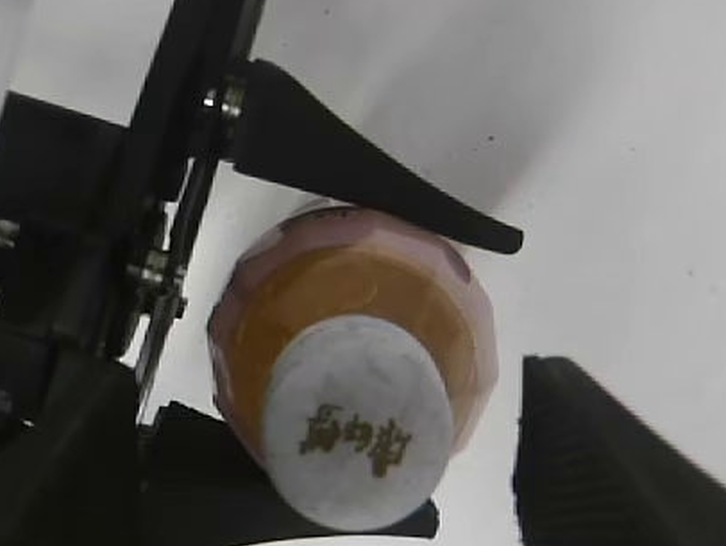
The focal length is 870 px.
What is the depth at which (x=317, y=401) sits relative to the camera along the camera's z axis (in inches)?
5.24

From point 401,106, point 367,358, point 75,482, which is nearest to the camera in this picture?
point 75,482

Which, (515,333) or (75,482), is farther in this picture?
(515,333)

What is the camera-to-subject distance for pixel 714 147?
1.131ft

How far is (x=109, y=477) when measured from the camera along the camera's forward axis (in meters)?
0.107

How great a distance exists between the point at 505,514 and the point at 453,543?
0.024m

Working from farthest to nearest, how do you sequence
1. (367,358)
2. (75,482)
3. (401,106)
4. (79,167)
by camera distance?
1. (401,106)
2. (79,167)
3. (367,358)
4. (75,482)

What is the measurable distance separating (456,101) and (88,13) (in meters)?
0.150

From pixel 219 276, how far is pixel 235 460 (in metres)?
0.165

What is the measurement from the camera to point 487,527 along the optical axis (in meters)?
0.365

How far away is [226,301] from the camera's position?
0.187 m

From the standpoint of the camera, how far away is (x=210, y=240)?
1.165ft

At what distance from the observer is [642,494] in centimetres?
8.5

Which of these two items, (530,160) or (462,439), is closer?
(462,439)

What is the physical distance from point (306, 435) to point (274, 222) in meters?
0.226

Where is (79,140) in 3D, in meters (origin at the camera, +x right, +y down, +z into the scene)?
(-0.057, -0.026, 0.173)

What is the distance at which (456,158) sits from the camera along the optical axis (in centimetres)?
34.7

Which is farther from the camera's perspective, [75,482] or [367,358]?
[367,358]

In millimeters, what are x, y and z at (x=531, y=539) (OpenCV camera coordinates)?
(22, 35, 117)

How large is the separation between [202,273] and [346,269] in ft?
0.626

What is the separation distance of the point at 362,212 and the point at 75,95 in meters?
0.199

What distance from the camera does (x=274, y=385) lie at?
0.446 feet

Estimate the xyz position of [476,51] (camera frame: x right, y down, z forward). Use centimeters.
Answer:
(4.4, -8.7, 34.2)
